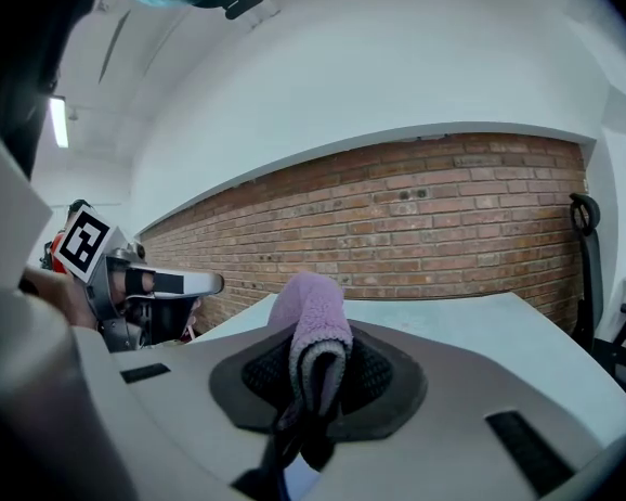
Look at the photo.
### Could you estimate how far point (271, 202) is from the camera in millimetres?
872 millimeters.

### Could you estimate how far point (433, 120) is from the camera in millimetres?
374 millimeters.

### Could you estimate how far point (330, 131) is from the camera in millimetres?
533 millimeters.

### Could you estimate how far point (183, 238) is from the camera in millimetres?
1413 millimeters.

### Could you estimate how far point (216, 282) is from the camera in millimetres?
173 millimeters.

### Could you estimate how far point (329, 257) is from the camera in millimetres?
778 millimeters.

